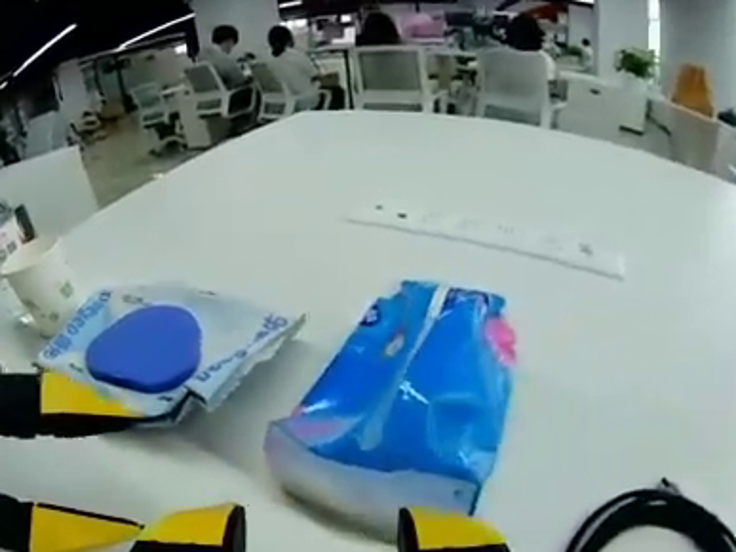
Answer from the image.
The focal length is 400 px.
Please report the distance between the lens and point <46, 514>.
It's about 0.094 m away.
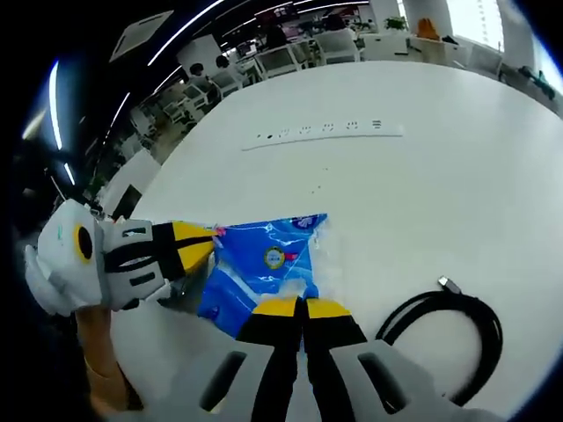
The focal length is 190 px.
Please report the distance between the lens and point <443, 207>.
It's about 0.155 m away.
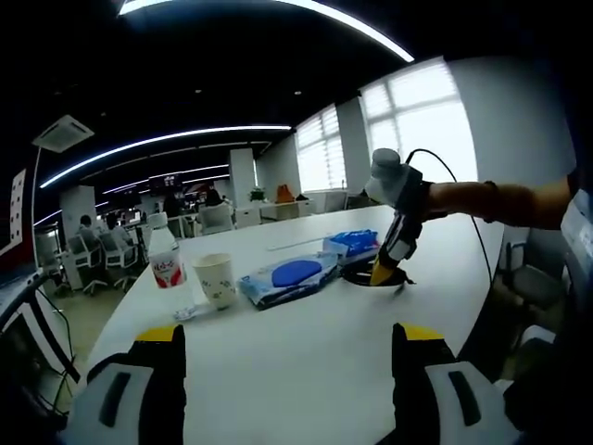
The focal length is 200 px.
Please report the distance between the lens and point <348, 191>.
It's about 3.599 m away.
